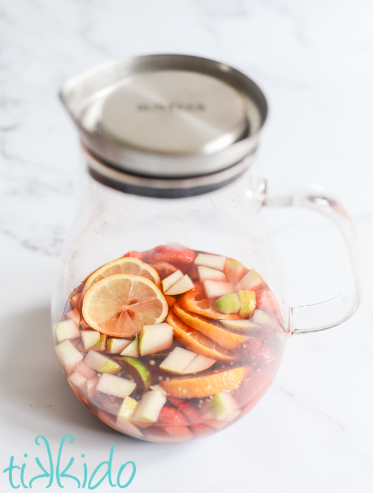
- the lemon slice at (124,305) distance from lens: 45.1 centimeters
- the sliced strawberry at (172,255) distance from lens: 49.2 centimeters
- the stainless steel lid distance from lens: 35.4 centimeters
